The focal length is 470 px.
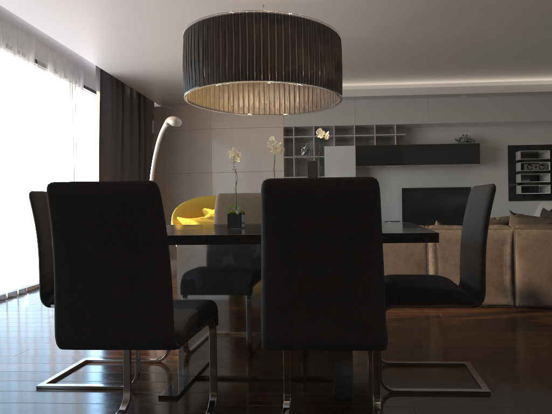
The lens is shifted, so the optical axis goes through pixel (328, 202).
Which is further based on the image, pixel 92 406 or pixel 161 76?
pixel 161 76

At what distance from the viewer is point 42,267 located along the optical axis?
2314 millimetres

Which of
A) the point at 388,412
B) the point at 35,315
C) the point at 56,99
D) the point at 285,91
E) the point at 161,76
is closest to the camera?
the point at 388,412

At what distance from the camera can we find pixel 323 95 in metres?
2.35

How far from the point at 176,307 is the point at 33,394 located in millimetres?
1028

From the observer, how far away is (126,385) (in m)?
2.06

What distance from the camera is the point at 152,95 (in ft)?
22.8

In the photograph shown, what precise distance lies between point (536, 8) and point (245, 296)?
3.43 m

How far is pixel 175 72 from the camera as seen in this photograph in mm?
5779

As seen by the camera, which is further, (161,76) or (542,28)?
(161,76)

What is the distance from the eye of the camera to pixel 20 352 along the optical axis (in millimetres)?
2882

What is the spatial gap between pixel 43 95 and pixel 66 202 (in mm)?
4608

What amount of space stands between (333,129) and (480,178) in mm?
2526

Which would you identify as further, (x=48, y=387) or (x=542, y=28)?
(x=542, y=28)

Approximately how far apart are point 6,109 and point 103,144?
1382 millimetres

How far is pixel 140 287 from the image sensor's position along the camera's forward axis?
5.08 feet

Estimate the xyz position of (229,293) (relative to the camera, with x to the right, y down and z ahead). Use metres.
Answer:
(-0.50, 0.46, 2.40)

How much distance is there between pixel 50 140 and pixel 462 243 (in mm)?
4823

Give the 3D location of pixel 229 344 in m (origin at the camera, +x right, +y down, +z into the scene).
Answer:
(-0.50, 0.72, 2.40)

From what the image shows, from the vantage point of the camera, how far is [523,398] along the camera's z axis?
6.94ft

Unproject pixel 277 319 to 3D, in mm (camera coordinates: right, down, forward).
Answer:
(-164, 380, 1530)

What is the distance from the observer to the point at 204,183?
759 centimetres

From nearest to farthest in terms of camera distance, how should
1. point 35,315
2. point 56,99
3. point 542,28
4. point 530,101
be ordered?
1. point 35,315
2. point 542,28
3. point 56,99
4. point 530,101
